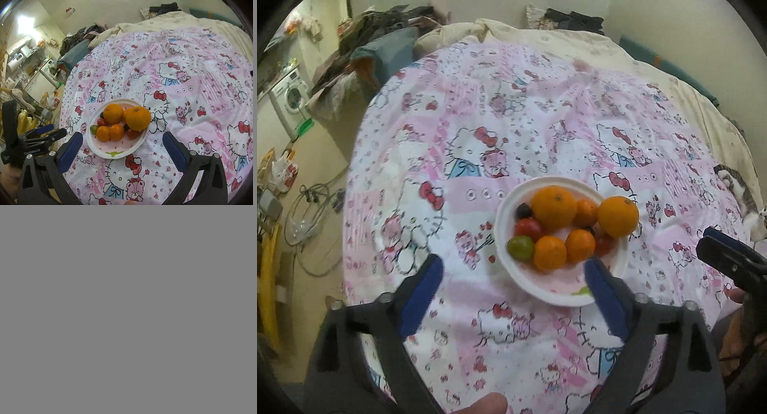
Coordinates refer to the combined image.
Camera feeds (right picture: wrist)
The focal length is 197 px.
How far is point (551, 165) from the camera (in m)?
0.337
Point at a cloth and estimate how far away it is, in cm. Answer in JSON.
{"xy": [480, 134], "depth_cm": 35.0}
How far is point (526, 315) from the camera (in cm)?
21.0
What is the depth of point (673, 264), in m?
0.243
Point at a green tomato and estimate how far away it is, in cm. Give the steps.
Pixel: (520, 248)
Edges: (506, 248), (533, 248)
Size in the image = 533 - 506 = 27 px
Physical size ≈ 3.3 cm
Distance from the camera = focal length · physical size / size in the image = 197 · 3.3 / 27 = 24.1 cm
